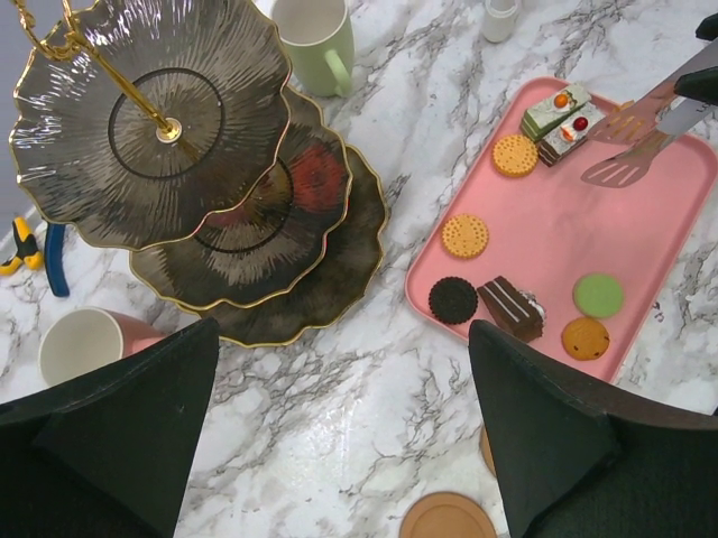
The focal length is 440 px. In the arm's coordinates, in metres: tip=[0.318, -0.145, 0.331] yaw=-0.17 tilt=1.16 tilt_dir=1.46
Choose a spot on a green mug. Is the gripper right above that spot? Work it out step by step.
Green mug: at (315, 27)
Going straight down, the gripper lands at: (398, 377)
Error right in the image ≈ -0.077 m
Error up in the image ≈ 0.373 m
Image right, in the arm's axes = (cos(yaw), sin(yaw)) = (cos(-0.17), sin(-0.17)) = (0.986, -0.169)
Image up, in the arm's axes = (-sin(yaw), cos(yaw)) = (0.169, 0.986)
Move = error right × image right + error up × image up = -0.077 × (0.986, -0.169) + 0.373 × (0.169, 0.986) = (-0.013, 0.381) m
New position = tip + move = (0.318, -0.145) + (-0.013, 0.381) = (0.305, 0.236) m
Distance to move = √((-0.013)² + 0.381²) = 0.381 m
Lined up (within 0.02 m)? 0.381 ≥ 0.02, so no
